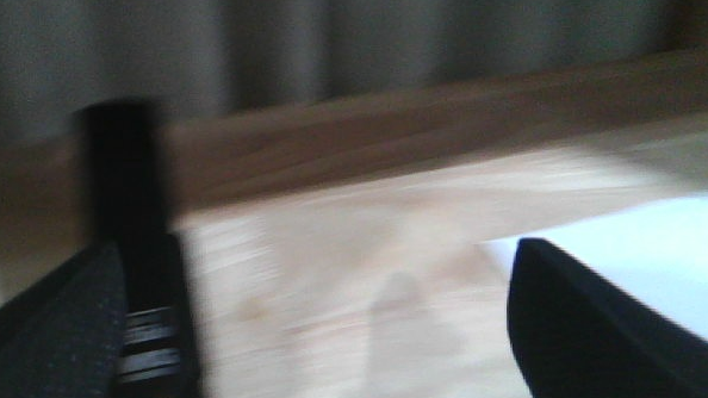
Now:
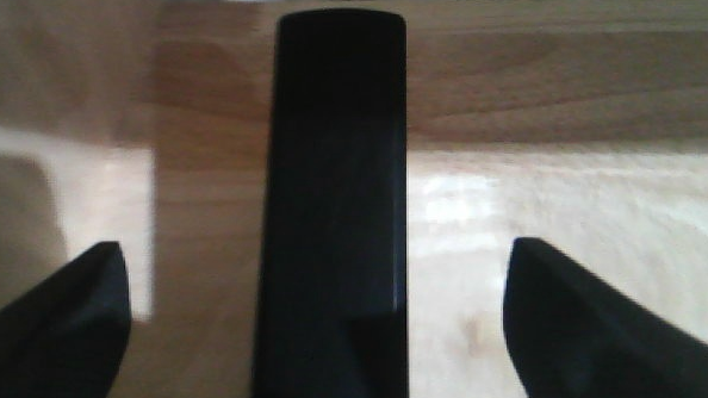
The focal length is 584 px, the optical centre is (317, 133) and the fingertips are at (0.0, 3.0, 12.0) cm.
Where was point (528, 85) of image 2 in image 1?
[263, 161]
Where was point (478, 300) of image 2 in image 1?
[252, 289]
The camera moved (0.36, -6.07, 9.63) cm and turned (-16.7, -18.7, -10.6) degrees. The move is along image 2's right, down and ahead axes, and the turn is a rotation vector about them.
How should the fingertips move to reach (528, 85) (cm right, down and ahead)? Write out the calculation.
In image 1: (263, 161)
Lens distortion: small
Without the rotation = (263, 161) rotated by (16.7, 18.7, 10.6) degrees = (470, -7)
Shift in y = -7 - 85 = -92 px
Pixels from centre = -7 - 133 = -140 px
Depth = (focal length * move down - pixels from centre * move ahead) / shift = (584 * (-6.07) - (-140) * 9.63) / (-92) = (-3544.88 - (-1348.2)) / (-92) = -2196.68 / (-92) = 23.9 cm
Right of the camera = (x - centre x) * depth / focal length = (528 - 317) * 23.9 / 584 = 8.6 cm
Down from the camera = (y - centre y) * depth / focal length = (85 - 133) * 23.9 / 584 = -2.0 cm
From the fingertips = (right, down, depth) - fingertips = (8.6, -2.0, 23.9) - (0.0, 3.0, 12.0) = (8.6, -5.0, 11.9) cm
Would closing now pinch that exact spot? no
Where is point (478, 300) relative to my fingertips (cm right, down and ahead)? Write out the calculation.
In image 1: (252, 289)
Lens distortion: small
Without the rotation = (252, 289) rotated by (16.7, 18.7, 10.6) degrees = (433, 119)
Shift in y = 119 - 300 = -181 px
Pixels from centre = 119 - 133 = -14 px
Depth = (focal length * move down - pixels from centre * move ahead) / shift = (584 * (-6.07) - (-14) * 9.63) / (-181) = (-3544.88 - (-134.82)) / (-181) = -3410.06 / (-181) = 18.8 cm
Right of the camera = (x - centre x) * depth / focal length = (478 - 317) * 18.8 / 584 = 5.2 cm
Down from the camera = (y - centre y) * depth / focal length = (300 - 133) * 18.8 / 584 = 5.4 cm
From the fingertips = (right, down, depth) - fingertips = (5.2, 5.4, 18.8) - (0.0, 3.0, 12.0) = (5.2, 2.4, 6.8) cm
Would closing now pinch that exact spot? no
